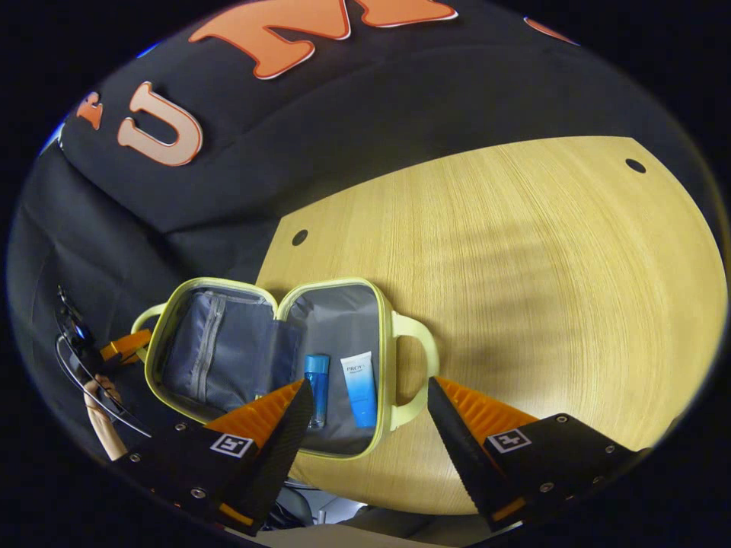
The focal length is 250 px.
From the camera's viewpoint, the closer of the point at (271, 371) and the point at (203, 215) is the point at (271, 371).
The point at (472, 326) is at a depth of 31 centimetres.
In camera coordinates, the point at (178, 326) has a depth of 38 centimetres.
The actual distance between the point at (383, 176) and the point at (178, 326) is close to 62 centimetres.
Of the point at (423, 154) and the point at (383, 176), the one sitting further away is the point at (383, 176).
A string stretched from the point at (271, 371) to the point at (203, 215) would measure 64 centimetres.
